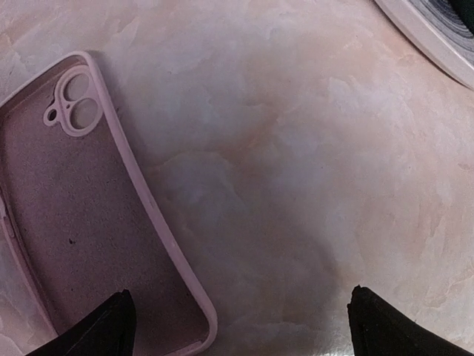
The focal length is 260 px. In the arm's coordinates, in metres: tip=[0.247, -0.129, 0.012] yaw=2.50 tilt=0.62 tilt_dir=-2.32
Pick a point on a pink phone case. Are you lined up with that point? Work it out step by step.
Pink phone case: at (89, 236)
Going straight down, the gripper lands at: (239, 301)
Gap right in the image ≈ -0.065 m
Gap up in the image ≈ 0.027 m
Image right, in the arm's axes = (cos(yaw), sin(yaw)) = (cos(2.50), sin(2.50)) = (-0.801, 0.598)
Image up, in the arm's axes = (-sin(yaw), cos(yaw)) = (-0.598, -0.801)
Move = gap right · image right + gap up · image up = -0.065 · (-0.801, 0.598) + 0.027 · (-0.598, -0.801) = (0.036, -0.060) m
Target = tip + move = (0.247, -0.129) + (0.036, -0.060) = (0.283, -0.189) m
Distance to move = √(0.036² + (-0.060)²) = 0.070 m
Lined up (within 0.02 m)? 0.070 ≥ 0.02, so no
